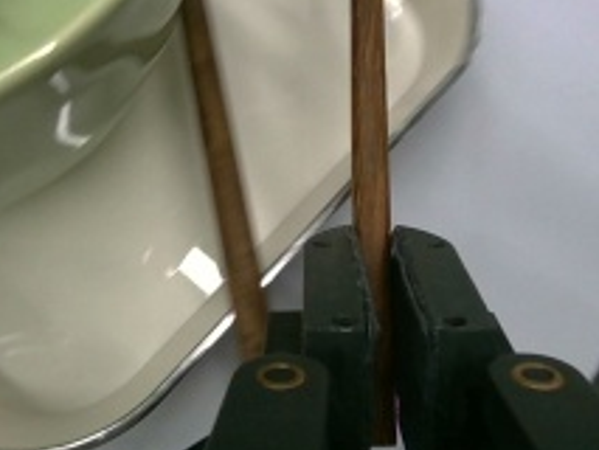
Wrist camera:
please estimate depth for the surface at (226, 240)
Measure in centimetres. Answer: Roughly 13.1 cm from the viewpoint.
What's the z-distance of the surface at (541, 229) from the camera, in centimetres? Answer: Estimated at 14.4 cm.
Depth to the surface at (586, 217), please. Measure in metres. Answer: Roughly 0.146 m from the viewpoint.
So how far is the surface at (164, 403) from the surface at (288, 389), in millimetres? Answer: It comes to 63 mm.
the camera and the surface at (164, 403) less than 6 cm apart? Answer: no
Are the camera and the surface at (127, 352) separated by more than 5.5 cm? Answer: yes
